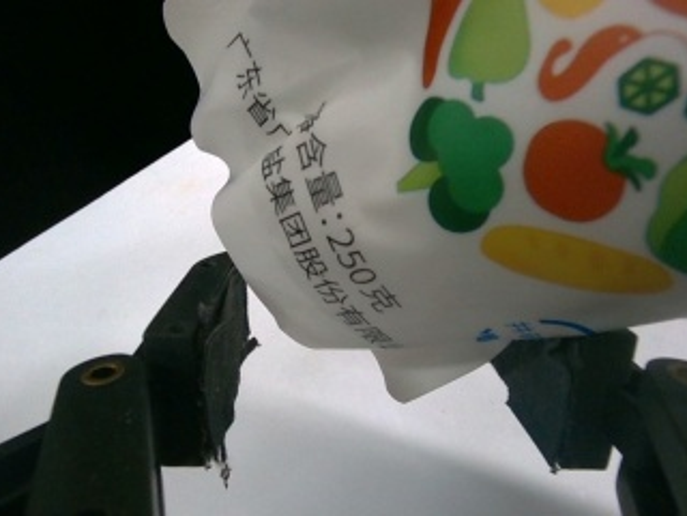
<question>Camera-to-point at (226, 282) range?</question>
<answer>3.5 inches</answer>
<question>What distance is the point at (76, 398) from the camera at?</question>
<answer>2.4 inches</answer>
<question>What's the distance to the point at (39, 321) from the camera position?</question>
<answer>10.2 inches</answer>
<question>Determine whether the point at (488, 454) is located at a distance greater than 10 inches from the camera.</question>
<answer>no</answer>
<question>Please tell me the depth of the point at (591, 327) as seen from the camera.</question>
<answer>2.4 inches</answer>
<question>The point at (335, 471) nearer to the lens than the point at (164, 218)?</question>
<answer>yes</answer>
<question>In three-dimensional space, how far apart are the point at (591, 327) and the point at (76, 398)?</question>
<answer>2.7 inches</answer>
